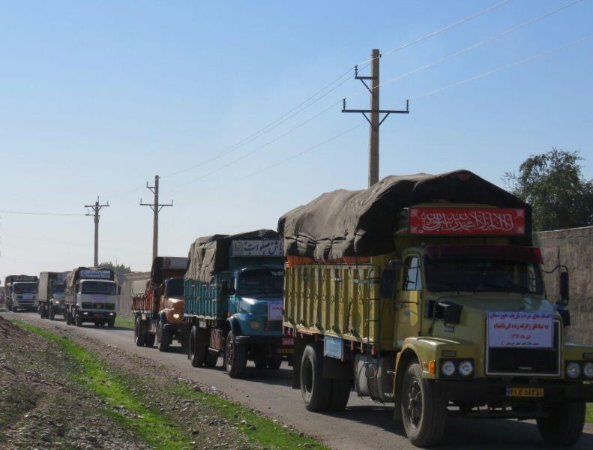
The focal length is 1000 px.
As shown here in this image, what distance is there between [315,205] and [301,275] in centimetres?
125

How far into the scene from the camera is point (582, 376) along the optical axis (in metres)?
11.6

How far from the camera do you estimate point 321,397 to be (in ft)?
51.2

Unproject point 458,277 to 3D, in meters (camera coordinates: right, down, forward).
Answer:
(2.05, 0.67, 12.64)

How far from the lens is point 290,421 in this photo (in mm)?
14469

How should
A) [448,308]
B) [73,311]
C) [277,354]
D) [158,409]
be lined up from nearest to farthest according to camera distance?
[448,308] → [158,409] → [277,354] → [73,311]

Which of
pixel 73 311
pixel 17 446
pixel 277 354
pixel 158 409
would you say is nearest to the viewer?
pixel 17 446

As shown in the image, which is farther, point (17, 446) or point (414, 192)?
point (414, 192)

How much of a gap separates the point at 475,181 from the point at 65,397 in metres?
7.05

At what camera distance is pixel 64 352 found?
29375 millimetres

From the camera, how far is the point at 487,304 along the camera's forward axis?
39.3ft

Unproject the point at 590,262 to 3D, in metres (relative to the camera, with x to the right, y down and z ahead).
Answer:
(7.23, 0.91, 24.61)

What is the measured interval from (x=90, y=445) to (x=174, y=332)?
70.1 feet

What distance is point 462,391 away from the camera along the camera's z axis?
1130cm

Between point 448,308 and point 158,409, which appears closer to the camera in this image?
point 448,308

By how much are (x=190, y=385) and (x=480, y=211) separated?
8.12 meters

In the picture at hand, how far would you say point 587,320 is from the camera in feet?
81.6

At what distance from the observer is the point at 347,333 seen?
1440cm

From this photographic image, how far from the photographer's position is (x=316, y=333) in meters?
15.9

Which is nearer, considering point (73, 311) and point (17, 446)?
point (17, 446)

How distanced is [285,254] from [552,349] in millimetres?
7280

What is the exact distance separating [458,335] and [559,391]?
1313 mm

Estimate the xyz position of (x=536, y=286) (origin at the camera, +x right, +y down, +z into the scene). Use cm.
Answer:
(306, 78, 1277)
